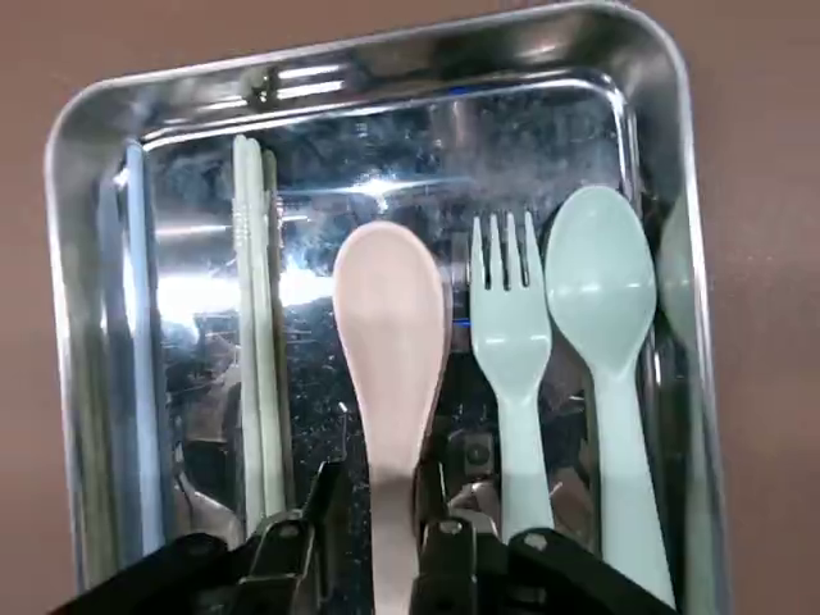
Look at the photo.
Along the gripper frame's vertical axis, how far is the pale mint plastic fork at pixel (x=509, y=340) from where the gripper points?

1.7 in up

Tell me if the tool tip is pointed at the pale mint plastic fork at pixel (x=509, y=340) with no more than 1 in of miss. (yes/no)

No

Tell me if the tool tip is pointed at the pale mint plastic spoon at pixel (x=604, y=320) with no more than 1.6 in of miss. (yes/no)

No

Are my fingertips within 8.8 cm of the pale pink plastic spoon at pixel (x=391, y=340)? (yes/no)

Yes

